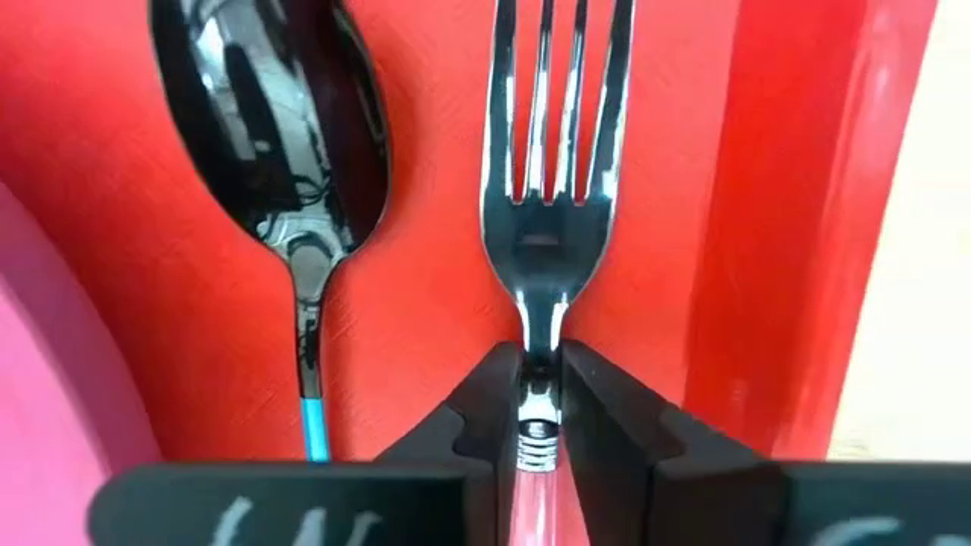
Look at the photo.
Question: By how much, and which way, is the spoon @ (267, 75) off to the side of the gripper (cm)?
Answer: Left 4.7 cm

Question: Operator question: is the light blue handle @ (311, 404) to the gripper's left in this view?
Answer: Yes

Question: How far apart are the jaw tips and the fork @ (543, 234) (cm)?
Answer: 2.9 cm

